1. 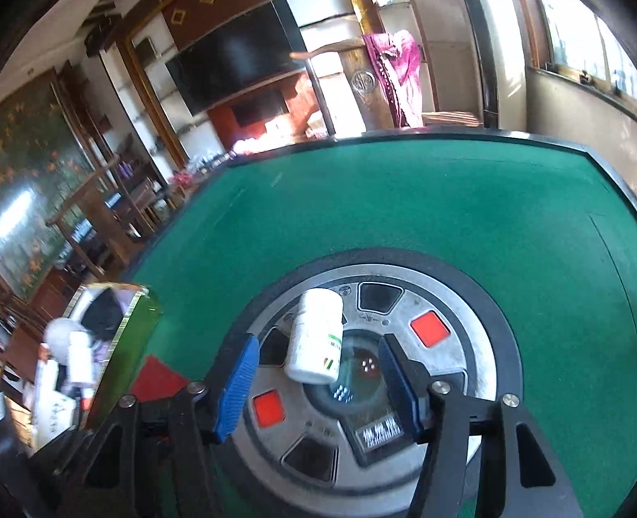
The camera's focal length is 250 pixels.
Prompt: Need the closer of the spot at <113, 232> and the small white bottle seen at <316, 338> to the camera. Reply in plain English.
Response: The closer one is the small white bottle seen at <316, 338>.

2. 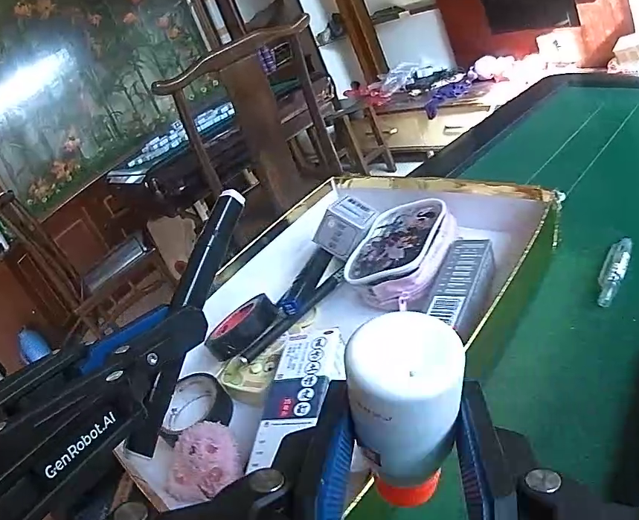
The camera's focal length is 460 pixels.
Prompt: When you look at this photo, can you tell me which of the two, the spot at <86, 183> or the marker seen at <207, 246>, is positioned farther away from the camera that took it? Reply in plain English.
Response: The spot at <86, 183>, by depth.

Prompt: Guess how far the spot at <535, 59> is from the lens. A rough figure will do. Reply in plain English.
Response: About 199 centimetres from the camera.

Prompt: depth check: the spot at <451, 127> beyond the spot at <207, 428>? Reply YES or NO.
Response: YES

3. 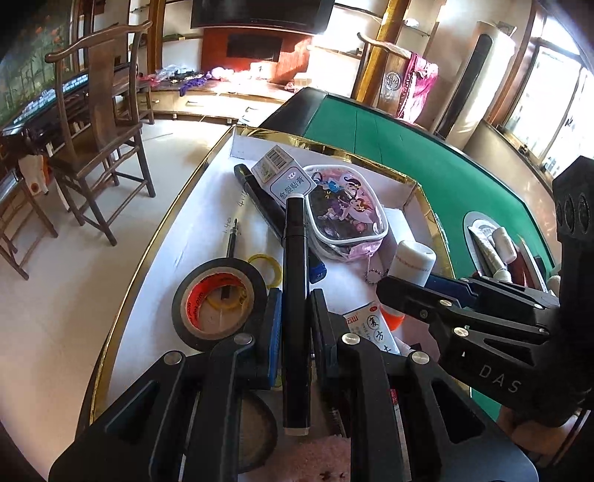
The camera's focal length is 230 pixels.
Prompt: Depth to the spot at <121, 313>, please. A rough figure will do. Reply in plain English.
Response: 9 centimetres, roughly.

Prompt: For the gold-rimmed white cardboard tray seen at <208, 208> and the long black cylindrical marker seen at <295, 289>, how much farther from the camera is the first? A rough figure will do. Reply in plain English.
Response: Around 7 centimetres deeper.

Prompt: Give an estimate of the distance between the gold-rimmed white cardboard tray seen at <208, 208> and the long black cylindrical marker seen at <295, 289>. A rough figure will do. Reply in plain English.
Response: Around 11 centimetres, point to point.

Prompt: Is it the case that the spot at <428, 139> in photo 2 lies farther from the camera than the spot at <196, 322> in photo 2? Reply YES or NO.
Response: YES

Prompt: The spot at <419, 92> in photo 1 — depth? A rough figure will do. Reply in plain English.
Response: It's 78 centimetres away.

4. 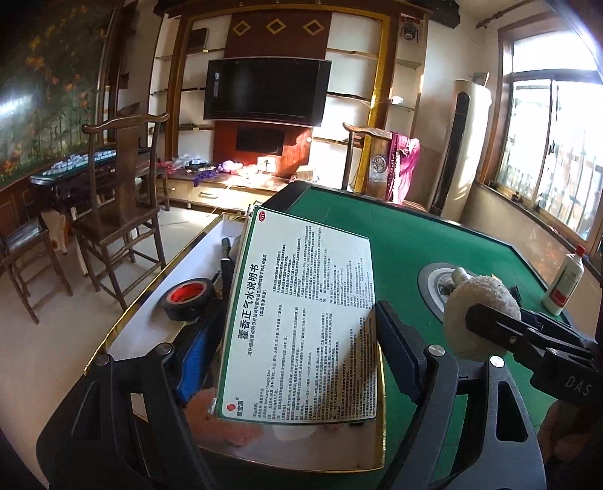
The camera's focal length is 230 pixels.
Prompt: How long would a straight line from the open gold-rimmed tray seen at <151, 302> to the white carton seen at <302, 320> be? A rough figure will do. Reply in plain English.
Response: approx 18 centimetres

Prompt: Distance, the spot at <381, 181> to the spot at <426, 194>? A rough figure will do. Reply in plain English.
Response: approx 112 centimetres

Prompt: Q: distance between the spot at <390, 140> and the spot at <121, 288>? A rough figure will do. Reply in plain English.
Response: ~179 centimetres

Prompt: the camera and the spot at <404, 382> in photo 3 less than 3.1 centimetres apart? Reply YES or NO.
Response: NO

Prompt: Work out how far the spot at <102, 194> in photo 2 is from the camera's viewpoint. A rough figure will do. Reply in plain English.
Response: About 265 centimetres.

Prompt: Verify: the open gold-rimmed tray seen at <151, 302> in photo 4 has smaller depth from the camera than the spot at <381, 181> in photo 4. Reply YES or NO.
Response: YES

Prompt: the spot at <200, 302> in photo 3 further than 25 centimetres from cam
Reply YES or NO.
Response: NO

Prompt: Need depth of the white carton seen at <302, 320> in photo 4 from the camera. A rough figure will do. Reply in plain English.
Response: Approximately 9 centimetres.

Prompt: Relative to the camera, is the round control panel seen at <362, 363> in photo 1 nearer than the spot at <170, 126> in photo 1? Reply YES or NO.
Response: YES

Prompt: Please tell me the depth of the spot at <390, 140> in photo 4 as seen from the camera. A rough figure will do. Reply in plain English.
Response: Its depth is about 109 centimetres.

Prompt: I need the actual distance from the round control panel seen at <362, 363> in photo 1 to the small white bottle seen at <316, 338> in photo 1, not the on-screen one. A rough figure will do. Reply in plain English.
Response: Around 4 centimetres.

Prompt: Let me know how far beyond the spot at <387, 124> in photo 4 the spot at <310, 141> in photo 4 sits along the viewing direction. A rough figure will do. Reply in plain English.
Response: Around 30 centimetres, I think.

